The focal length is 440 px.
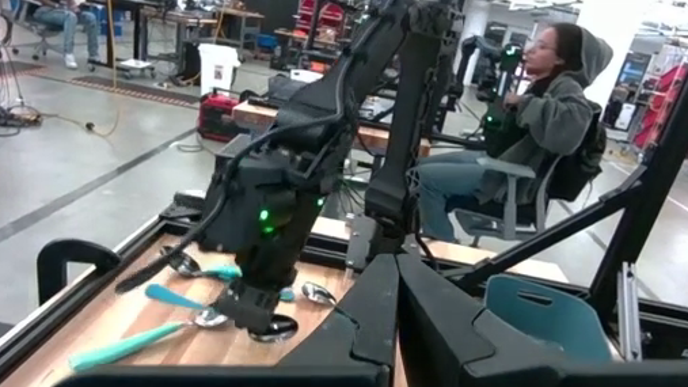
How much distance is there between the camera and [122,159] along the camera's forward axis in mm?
3276

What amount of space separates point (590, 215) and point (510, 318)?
0.203 m

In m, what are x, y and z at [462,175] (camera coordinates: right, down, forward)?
(0.463, -0.068, 1.711)

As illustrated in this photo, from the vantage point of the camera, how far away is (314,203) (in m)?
0.449

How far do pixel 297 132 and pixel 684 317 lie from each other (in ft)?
2.441

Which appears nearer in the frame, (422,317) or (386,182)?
(422,317)

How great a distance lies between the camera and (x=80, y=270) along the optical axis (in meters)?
0.577

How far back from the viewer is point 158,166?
10.672 feet

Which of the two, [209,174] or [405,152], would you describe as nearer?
[405,152]

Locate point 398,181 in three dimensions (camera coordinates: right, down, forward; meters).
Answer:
(0.081, -0.018, 0.654)

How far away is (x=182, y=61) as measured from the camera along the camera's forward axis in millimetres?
5130

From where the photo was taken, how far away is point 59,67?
5.295 meters

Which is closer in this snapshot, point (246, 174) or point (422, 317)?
point (422, 317)

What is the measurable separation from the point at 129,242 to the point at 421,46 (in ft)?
1.637

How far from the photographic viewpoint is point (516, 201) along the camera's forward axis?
1697 millimetres

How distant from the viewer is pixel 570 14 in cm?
466.9

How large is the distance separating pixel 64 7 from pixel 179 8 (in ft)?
3.708
